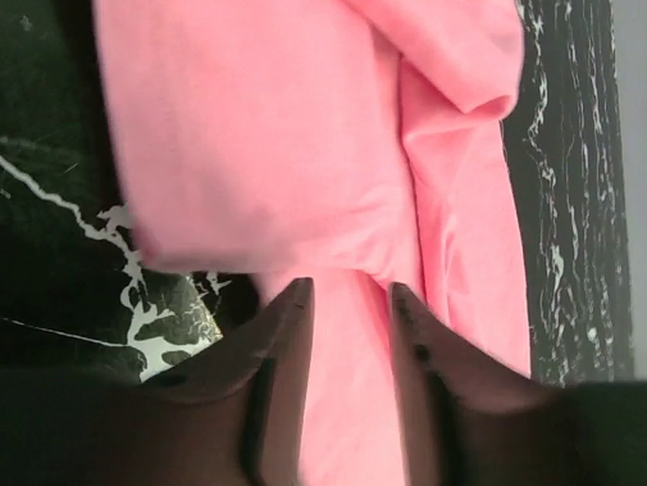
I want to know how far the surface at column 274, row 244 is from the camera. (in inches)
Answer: 6.9
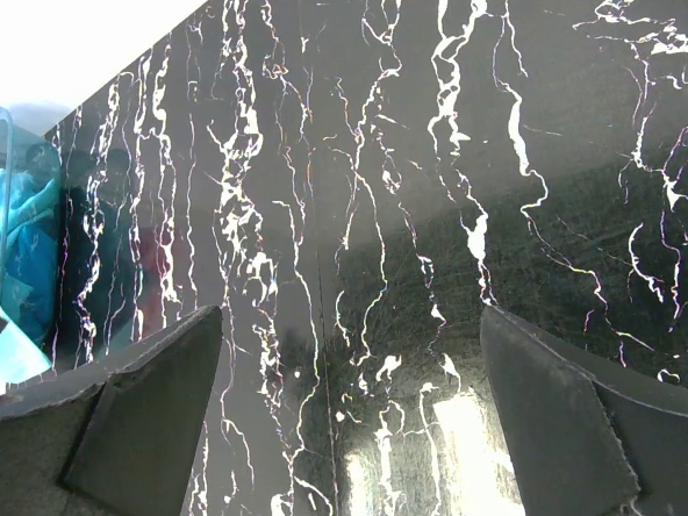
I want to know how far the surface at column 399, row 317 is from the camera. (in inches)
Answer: 11.9
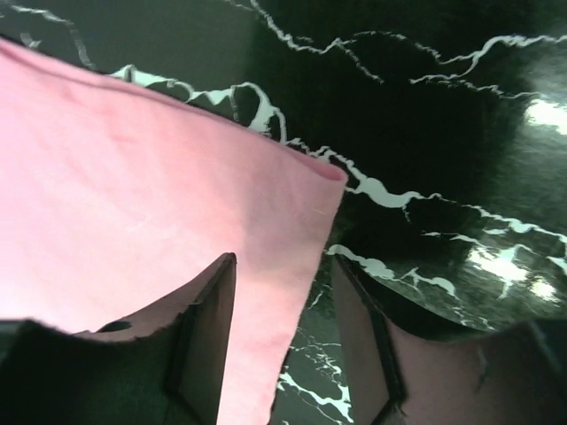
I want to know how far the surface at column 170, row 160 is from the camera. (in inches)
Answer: 6.6
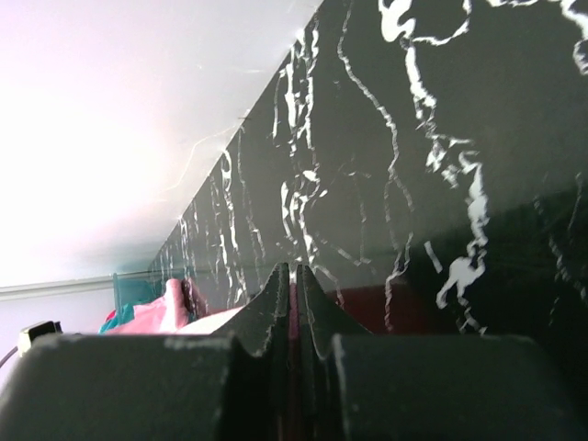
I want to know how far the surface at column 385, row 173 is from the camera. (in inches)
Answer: 5.7
